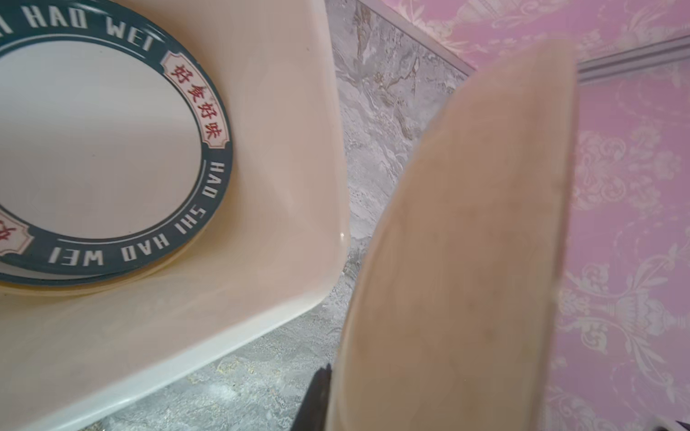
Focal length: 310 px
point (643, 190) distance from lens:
58.6cm
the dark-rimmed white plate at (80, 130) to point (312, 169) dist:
16.3cm
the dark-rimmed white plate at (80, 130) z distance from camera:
21.9cm
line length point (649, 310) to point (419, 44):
65.8cm
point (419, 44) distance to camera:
54.2cm
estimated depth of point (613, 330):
62.2cm
